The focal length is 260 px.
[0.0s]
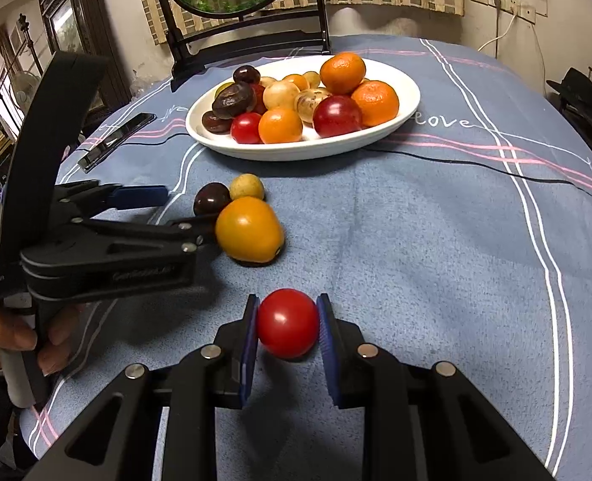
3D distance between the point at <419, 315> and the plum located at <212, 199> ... 148 millimeters.
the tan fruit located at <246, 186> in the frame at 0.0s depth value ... 173 millimeters.
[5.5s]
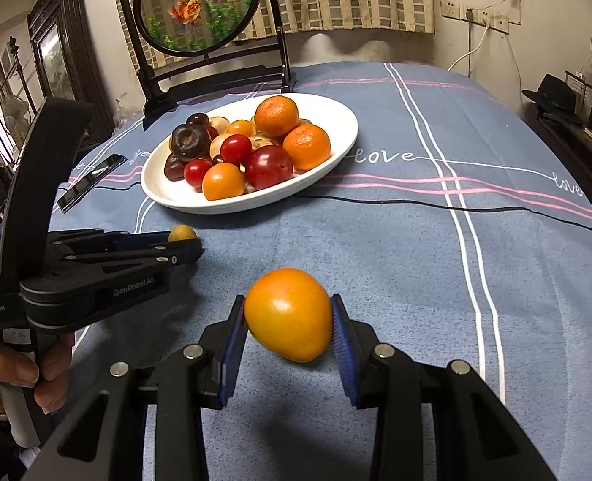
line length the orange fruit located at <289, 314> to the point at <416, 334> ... 85 millimeters.
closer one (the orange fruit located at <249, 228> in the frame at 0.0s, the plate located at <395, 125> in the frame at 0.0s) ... The orange fruit.
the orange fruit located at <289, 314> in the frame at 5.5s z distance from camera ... 98 millimeters.
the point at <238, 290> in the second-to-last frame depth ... 147 millimeters.
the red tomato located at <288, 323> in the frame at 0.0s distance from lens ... 102 millimeters.
